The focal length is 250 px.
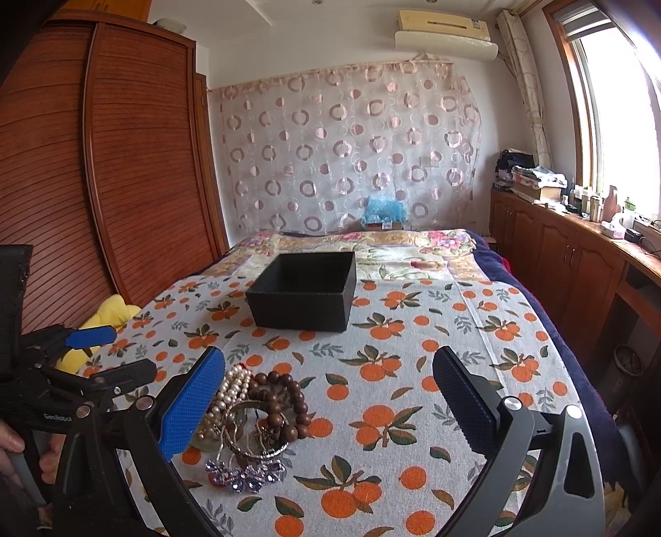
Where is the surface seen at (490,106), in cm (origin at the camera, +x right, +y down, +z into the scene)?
(137.9, -147.3, 147.4)

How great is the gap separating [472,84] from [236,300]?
2392 millimetres

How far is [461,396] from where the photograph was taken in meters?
0.075

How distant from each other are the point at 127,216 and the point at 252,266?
669 millimetres

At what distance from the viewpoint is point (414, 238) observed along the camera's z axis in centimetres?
137.3

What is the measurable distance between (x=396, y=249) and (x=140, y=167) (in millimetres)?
1321

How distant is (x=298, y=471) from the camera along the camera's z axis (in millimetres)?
160

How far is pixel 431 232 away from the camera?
4.679ft

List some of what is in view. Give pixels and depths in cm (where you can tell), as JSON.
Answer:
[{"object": "yellow plush toy", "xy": [106, 319]}, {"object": "floral bedspread", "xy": [371, 247], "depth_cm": 137.2}, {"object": "wooden wardrobe", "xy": [124, 165], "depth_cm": 70.6}, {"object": "silver bangle", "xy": [252, 448]}, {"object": "pearls", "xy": [230, 392], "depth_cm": 20.9}]

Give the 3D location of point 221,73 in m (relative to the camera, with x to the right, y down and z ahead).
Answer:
(-1.043, -1.979, 1.689)

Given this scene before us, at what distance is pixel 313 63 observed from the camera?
63.08 inches

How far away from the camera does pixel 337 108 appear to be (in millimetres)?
1757

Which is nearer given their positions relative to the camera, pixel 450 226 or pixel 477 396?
pixel 477 396

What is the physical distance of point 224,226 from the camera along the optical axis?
2374 mm

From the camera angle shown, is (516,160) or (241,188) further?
(241,188)

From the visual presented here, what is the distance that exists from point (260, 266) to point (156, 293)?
547 millimetres

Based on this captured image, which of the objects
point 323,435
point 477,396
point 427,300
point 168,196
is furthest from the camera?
point 168,196

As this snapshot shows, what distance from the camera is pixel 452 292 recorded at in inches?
14.31
